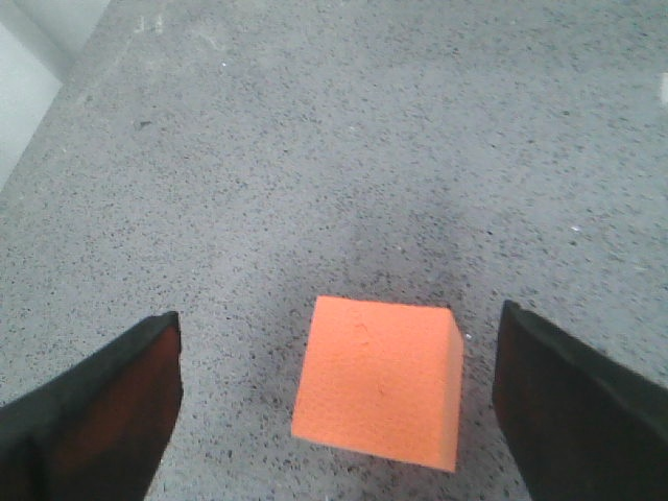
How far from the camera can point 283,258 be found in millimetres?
317

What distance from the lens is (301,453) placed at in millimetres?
263

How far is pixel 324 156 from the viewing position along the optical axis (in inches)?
13.49

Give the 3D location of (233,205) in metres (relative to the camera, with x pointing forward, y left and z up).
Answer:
(0.346, 0.069, 0.015)

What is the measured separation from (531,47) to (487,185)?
10.4cm

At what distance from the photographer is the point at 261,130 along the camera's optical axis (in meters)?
0.37

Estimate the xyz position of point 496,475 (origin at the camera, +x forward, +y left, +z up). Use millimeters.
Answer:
(234, -73, -112)

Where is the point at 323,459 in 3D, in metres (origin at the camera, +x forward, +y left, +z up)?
(0.258, 0.006, -0.117)

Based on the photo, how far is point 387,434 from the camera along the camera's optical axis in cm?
19.6

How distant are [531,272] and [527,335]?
186mm

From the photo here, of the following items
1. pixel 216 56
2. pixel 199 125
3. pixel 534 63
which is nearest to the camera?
pixel 534 63

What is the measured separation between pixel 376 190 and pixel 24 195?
0.943 feet

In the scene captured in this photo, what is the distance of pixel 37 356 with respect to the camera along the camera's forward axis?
0.34m

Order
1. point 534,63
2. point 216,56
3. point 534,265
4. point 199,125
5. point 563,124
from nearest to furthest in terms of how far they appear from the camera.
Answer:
1. point 534,265
2. point 563,124
3. point 534,63
4. point 199,125
5. point 216,56

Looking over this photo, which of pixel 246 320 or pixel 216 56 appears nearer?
pixel 246 320

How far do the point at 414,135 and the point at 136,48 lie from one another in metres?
0.28

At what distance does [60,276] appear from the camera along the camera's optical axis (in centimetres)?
36.3

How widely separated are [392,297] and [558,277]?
0.283 ft

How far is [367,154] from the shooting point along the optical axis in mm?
333

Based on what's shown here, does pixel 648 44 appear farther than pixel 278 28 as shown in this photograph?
No

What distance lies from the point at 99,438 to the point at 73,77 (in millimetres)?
464

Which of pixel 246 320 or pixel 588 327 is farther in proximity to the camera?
pixel 246 320

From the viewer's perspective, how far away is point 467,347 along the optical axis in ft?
0.86
